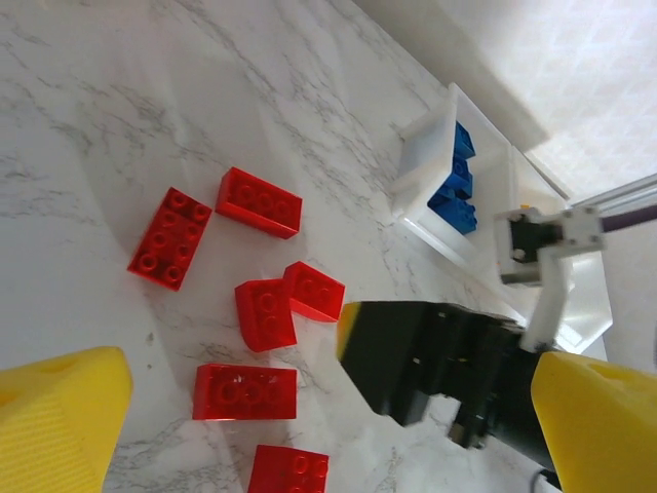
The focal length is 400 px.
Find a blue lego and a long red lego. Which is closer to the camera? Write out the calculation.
Blue lego: at (464, 149), depth ≈ 44.9 cm
Long red lego: at (162, 257), depth ≈ 24.5 cm
Compare the depths: 24.5 < 44.9
Closer: long red lego
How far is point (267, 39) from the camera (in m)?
0.399
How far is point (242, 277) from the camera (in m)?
0.297
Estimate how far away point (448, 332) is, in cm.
18.7
